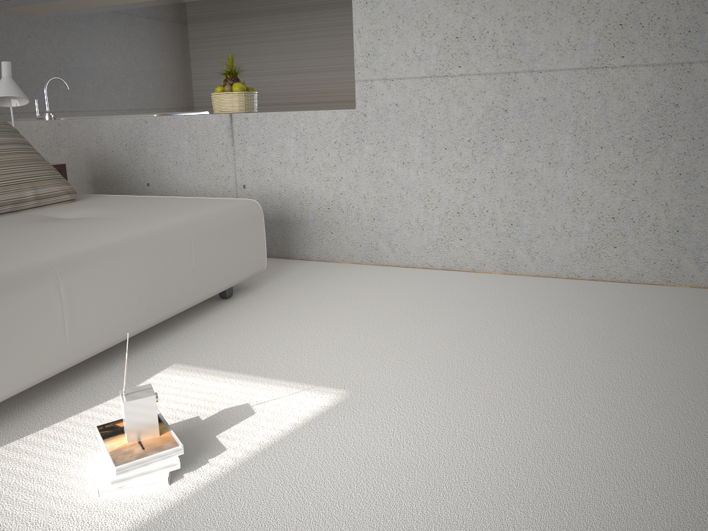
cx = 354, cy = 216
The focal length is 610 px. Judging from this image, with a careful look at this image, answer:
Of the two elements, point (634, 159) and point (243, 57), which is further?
point (243, 57)

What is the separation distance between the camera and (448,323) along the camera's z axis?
2904 mm

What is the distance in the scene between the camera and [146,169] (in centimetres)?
462

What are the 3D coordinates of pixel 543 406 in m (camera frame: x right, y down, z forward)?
(0.65, 0.65, 2.08)

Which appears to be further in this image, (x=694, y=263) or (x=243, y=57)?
(x=243, y=57)

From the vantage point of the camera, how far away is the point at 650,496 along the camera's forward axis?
160 cm

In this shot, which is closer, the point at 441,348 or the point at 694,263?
the point at 441,348

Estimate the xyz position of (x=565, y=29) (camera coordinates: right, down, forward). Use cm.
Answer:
(115, -102, 333)

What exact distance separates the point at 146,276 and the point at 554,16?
2.51 meters

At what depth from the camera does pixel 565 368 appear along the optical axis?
2.37 metres

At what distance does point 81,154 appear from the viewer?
484cm

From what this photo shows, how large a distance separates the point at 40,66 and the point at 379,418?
20.8 ft

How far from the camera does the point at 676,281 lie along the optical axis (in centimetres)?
334

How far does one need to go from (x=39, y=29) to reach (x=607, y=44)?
19.8 ft

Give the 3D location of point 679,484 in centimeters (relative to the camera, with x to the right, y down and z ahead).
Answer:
(87, 72, 164)

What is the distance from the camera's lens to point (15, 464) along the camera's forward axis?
1855 millimetres

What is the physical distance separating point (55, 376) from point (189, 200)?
1.39m

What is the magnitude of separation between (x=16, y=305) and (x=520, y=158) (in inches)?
104

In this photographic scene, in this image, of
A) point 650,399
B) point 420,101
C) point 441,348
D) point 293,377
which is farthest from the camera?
point 420,101

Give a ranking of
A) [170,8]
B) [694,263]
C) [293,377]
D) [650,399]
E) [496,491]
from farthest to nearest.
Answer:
[170,8] → [694,263] → [293,377] → [650,399] → [496,491]

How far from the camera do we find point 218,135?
14.2 ft

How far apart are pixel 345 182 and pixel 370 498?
2.56 meters

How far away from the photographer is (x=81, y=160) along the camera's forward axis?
4.86 metres
